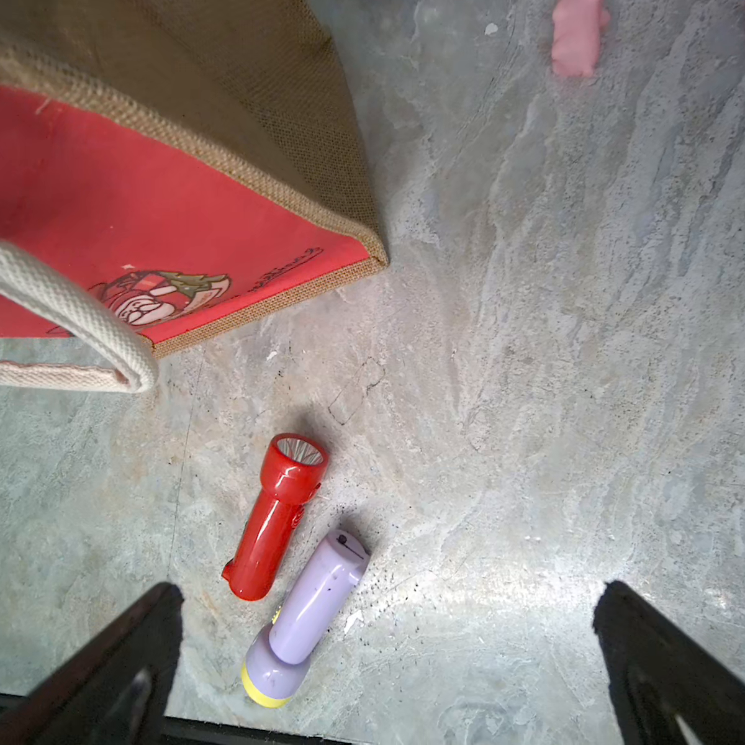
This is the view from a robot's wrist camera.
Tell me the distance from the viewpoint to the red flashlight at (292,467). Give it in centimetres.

28.9 centimetres

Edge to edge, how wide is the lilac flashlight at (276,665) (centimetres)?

3.5 centimetres

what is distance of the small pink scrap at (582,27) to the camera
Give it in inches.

9.6 inches

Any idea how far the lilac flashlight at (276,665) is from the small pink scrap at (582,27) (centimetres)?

43.2 centimetres

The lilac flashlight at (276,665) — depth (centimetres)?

29.7 centimetres

